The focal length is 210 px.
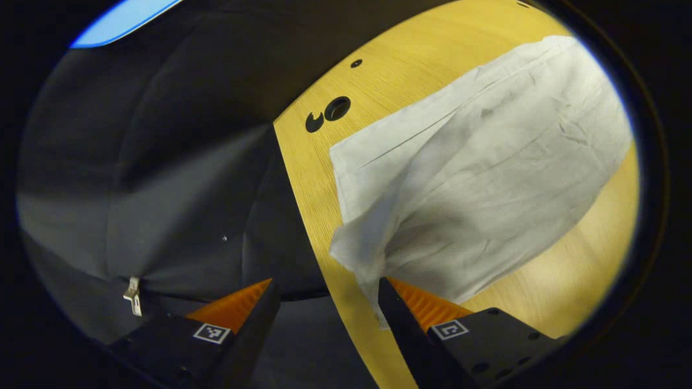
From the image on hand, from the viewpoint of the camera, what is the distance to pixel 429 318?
0.283ft

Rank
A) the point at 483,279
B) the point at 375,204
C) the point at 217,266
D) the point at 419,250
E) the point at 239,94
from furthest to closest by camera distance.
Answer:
the point at 217,266 > the point at 239,94 > the point at 375,204 > the point at 419,250 > the point at 483,279

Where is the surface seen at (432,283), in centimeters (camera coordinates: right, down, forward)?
(8.6, 9.7, 17.4)

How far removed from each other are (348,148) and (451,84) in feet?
0.60

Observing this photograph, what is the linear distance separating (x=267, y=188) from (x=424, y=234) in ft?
1.35

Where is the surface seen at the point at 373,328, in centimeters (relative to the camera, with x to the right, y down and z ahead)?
(3.5, 17.3, 19.1)

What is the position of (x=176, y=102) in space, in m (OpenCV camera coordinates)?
(-0.271, -0.169, 0.221)

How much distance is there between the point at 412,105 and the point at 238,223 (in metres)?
0.47

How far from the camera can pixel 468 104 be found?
200mm

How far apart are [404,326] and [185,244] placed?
1.573 ft

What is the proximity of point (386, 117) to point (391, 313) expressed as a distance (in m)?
0.26

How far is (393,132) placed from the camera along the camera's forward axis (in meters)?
0.26

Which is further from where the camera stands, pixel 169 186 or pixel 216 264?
pixel 216 264

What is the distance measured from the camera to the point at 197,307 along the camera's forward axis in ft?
0.96

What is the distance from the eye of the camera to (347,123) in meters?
0.31

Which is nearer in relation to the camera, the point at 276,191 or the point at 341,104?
the point at 341,104

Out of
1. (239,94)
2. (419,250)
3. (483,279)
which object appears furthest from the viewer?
(239,94)

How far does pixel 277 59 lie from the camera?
284 mm

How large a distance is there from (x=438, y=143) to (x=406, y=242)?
0.411 ft

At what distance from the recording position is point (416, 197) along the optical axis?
20.6cm

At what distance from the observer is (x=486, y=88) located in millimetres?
186

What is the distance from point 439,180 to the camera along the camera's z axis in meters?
0.20

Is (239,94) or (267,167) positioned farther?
(267,167)
